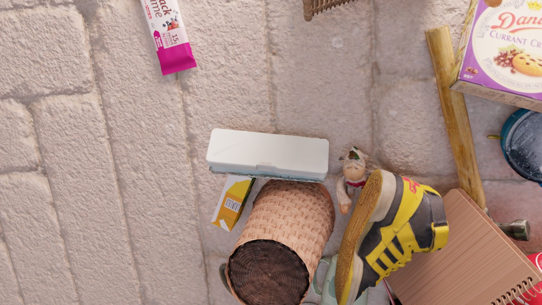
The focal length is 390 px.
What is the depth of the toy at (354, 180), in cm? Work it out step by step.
Edges: (369, 156), (338, 209)
Real size ≈ 9.9 cm
Apparent size = √((369 − 338)² + (209 − 156)²) = 61 px
Distance = focal length × real size ÷ apparent size = 390 × 9.9 ÷ 61 = 63.3 cm
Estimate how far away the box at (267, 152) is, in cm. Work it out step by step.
Edges: (207, 149), (328, 162)
Real size ≈ 20.2 cm
Apparent size = √((328 − 207)² + (162 − 149)²) = 122 px
Distance = focal length × real size ÷ apparent size = 390 × 20.2 ÷ 122 = 64.6 cm
